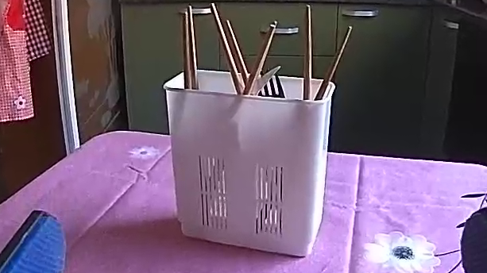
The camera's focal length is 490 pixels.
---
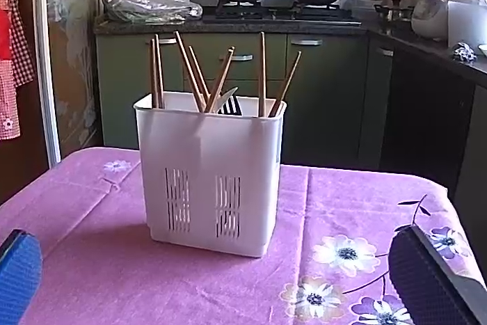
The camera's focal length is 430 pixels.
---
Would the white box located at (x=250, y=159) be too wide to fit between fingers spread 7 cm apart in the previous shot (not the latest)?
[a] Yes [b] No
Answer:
a
